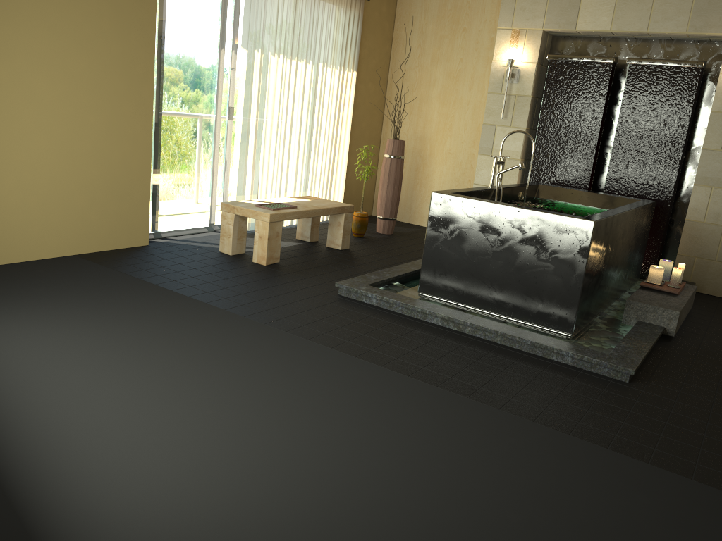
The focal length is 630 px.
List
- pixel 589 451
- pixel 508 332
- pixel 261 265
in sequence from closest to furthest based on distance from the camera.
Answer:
pixel 589 451, pixel 508 332, pixel 261 265

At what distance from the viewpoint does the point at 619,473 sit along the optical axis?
2.36 m

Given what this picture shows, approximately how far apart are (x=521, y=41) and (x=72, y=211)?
4331 millimetres

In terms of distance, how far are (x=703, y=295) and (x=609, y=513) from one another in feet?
13.1

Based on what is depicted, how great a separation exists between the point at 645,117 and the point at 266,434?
473cm

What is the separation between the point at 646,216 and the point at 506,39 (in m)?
2.27

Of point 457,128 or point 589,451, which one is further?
point 457,128

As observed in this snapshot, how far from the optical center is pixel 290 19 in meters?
5.67

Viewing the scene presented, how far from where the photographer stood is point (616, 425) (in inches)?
108

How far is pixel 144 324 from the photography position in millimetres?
3290

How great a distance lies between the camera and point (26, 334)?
2.99 m

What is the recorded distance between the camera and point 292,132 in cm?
603

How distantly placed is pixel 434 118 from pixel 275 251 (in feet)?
10.1

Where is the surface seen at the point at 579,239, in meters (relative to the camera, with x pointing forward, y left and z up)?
(3.66, -1.28, 0.12)

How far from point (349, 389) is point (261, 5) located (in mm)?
3832

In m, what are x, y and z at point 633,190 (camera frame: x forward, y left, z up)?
(5.69, -2.48, 0.64)

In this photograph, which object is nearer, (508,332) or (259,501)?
(259,501)

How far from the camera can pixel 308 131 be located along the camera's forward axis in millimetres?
6251

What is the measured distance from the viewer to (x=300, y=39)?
19.1 ft

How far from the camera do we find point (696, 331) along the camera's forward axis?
431 cm

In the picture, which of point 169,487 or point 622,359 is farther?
point 622,359

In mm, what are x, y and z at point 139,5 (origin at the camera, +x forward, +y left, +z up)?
(4434, 1568, 1810)

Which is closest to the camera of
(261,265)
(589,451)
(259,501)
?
(259,501)
